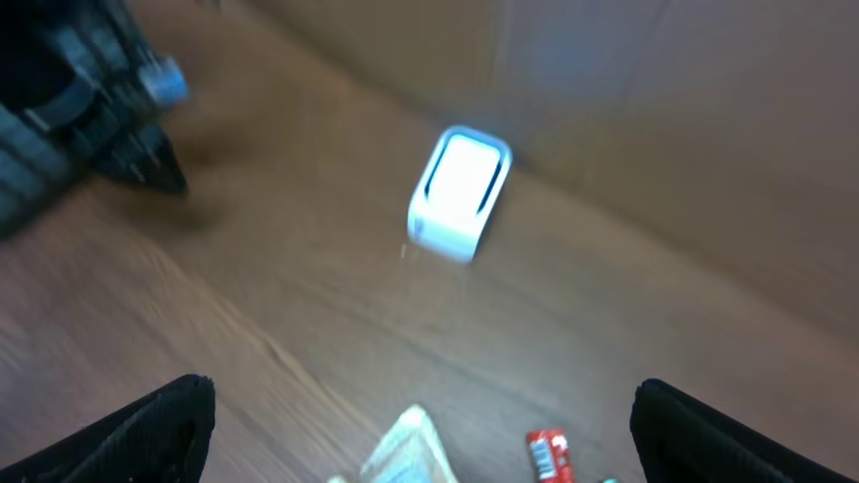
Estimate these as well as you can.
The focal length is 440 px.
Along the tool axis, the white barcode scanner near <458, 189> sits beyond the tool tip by 0.406 metres.
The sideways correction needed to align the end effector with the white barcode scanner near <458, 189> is 0.034 metres right.
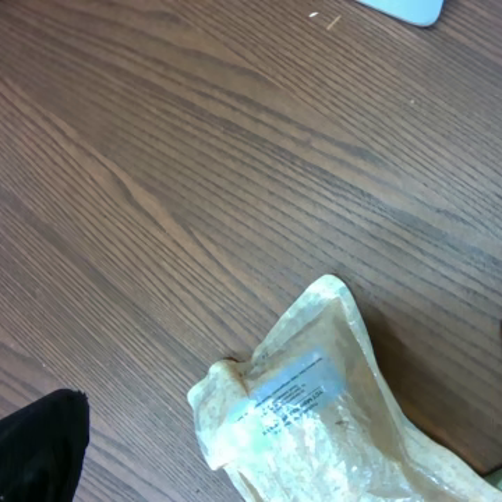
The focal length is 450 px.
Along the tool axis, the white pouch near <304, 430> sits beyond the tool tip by 0.134 metres.
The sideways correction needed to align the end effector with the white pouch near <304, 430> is 0.003 metres left.
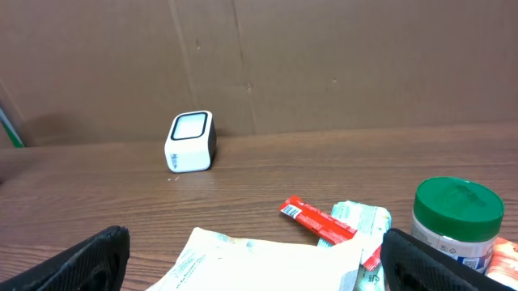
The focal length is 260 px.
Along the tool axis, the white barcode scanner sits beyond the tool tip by 0.391 metres.
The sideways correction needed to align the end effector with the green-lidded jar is 0.165 metres right.
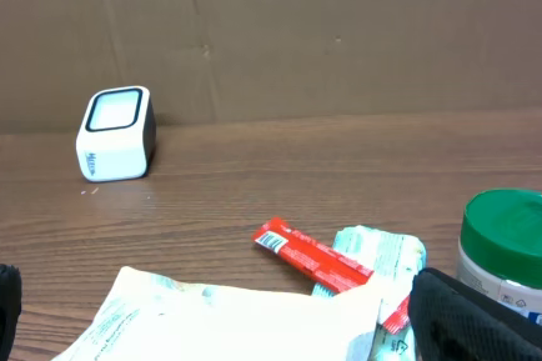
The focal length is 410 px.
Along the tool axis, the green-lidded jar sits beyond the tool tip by 0.101 metres.
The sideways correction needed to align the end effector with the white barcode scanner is 0.132 metres left.
